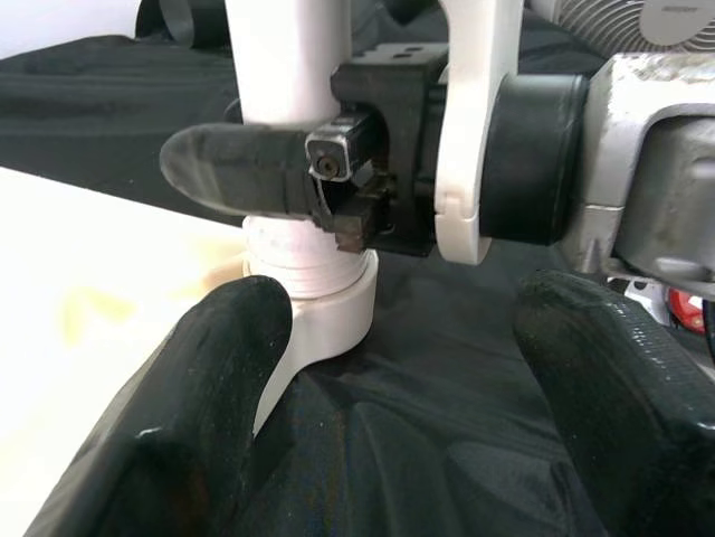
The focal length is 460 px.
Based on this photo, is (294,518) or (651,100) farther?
(294,518)

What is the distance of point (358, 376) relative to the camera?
0.632 feet

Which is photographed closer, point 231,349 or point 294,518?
point 231,349

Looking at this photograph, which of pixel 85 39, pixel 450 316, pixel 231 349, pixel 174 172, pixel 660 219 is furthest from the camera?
pixel 85 39

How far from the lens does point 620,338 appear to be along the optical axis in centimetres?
6.7

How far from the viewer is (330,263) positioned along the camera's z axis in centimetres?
16.3

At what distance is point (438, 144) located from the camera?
111 millimetres

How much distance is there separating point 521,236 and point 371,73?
56 millimetres

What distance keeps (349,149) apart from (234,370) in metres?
0.06

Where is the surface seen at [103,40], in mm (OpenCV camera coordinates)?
(-330, -298, 577)

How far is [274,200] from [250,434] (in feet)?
0.23

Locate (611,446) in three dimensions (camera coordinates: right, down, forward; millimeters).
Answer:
(37, 26, 66)

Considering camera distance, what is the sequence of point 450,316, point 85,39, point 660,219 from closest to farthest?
point 660,219 → point 450,316 → point 85,39

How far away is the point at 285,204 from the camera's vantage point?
0.13 meters

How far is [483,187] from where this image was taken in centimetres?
10.9

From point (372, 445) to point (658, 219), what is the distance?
0.392ft

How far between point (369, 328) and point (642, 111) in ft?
0.48

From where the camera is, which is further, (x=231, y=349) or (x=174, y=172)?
(x=174, y=172)

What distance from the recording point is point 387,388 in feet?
0.62

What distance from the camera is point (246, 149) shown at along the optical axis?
125mm

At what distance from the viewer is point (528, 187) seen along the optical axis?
10.5 centimetres

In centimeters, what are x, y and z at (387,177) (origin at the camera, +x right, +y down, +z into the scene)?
(0.7, -2.5, 12.2)

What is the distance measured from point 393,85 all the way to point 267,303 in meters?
0.06
